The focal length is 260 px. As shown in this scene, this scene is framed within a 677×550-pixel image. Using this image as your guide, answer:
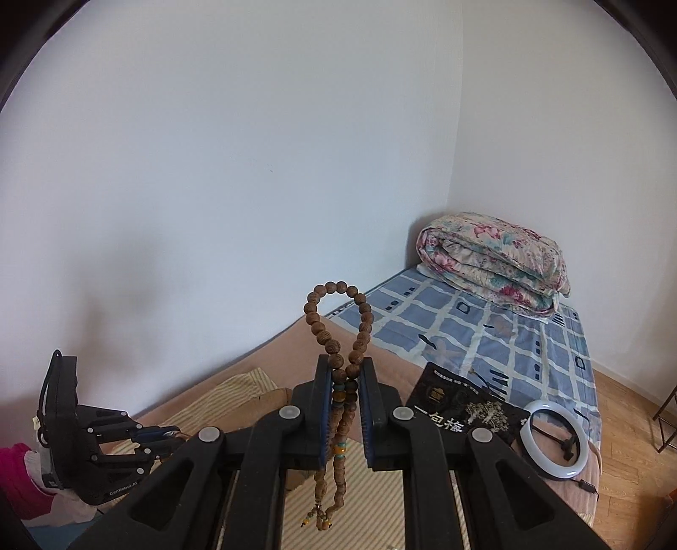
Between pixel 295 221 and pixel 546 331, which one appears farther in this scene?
pixel 546 331

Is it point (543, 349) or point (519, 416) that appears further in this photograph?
point (543, 349)

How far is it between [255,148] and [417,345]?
657 millimetres

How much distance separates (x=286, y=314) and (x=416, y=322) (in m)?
0.429

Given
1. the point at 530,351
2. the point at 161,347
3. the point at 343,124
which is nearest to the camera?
the point at 161,347

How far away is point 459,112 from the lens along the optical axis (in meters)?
1.140

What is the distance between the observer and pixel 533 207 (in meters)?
1.103

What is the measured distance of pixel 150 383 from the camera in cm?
42.0

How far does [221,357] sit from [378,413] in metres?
0.580

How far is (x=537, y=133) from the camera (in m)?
0.911

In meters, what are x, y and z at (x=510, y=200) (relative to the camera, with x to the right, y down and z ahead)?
(0.968, -0.533, 1.177)

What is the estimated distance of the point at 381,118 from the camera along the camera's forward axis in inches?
26.46

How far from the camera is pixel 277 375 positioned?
1.874 ft

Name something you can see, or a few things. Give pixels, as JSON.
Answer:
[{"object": "white ring light", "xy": [554, 440]}]

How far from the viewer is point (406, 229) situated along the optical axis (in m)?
1.109

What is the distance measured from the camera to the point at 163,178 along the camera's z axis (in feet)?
1.038

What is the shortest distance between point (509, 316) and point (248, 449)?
115.2 cm

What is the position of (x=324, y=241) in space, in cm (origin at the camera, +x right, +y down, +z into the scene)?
(-4.3, -14.5, 71.0)
